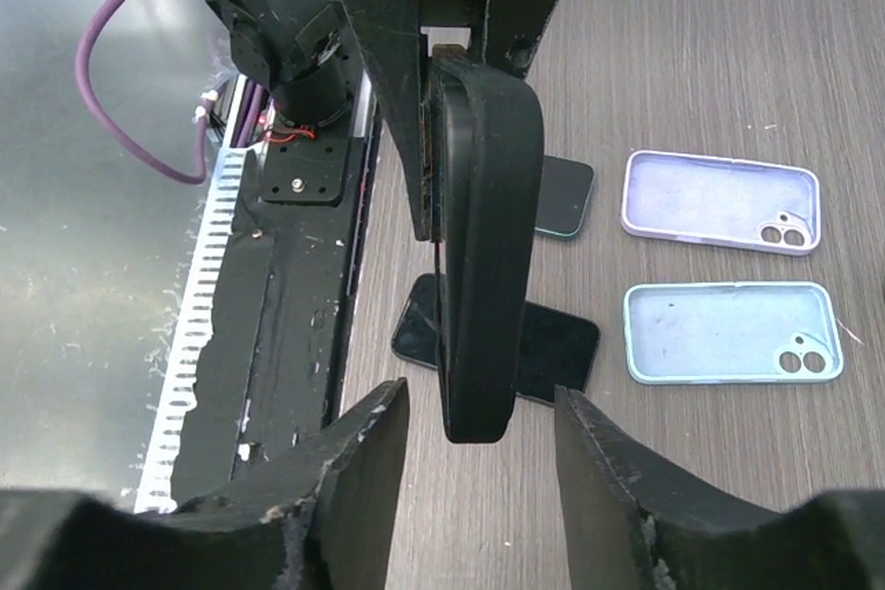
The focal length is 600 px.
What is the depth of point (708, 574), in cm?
4.9
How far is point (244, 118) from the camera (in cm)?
53.3
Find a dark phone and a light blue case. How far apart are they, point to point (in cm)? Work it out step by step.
Dark phone: at (565, 181), depth ≈ 48.2 cm
Light blue case: at (742, 332), depth ≈ 43.8 cm
Offset in the image plane ≈ 17.5 cm
Depth offset = 48.2 - 43.8 = 4.4 cm
Distance = sqrt(offset in the image plane^2 + depth offset^2) = sqrt(17.5^2 + 4.4^2) = 18.0 cm
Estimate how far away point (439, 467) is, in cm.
42.0
